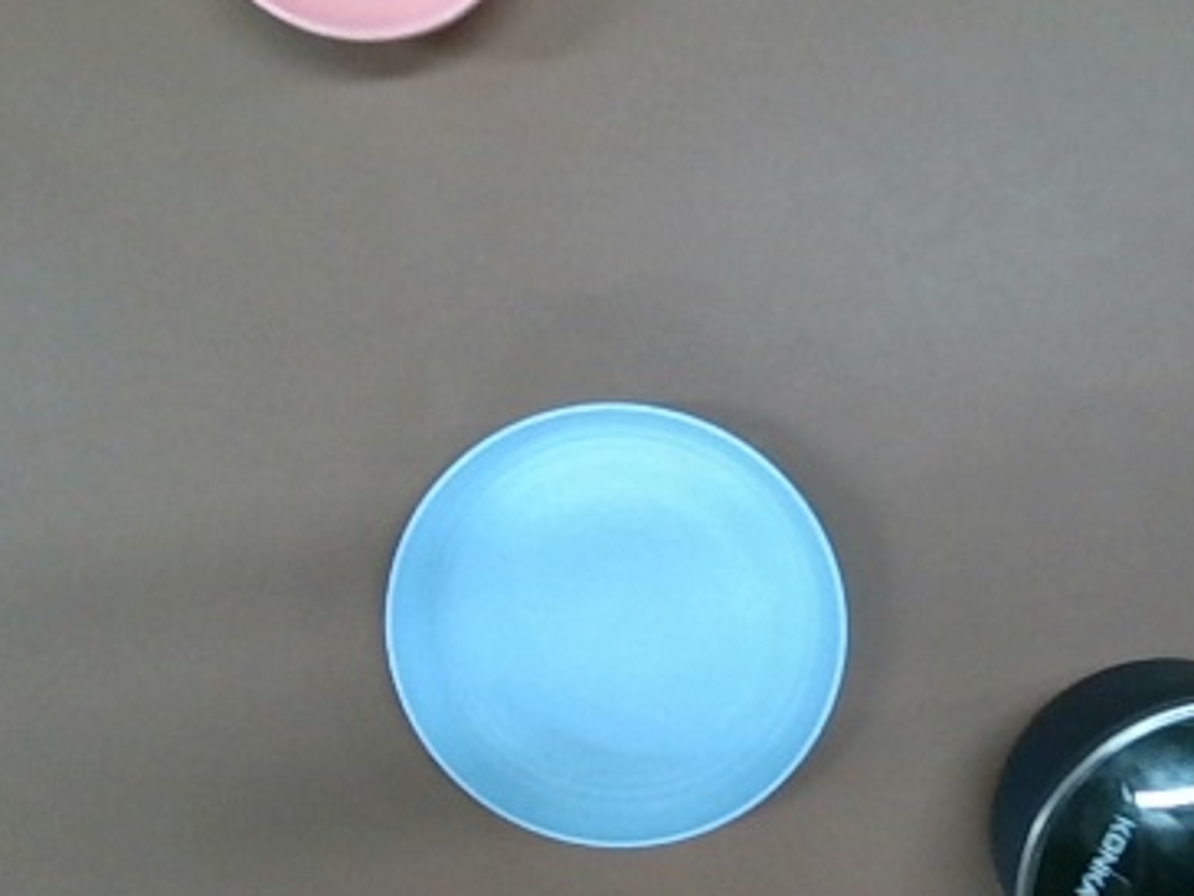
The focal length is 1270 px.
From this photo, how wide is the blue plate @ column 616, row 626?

19.9cm

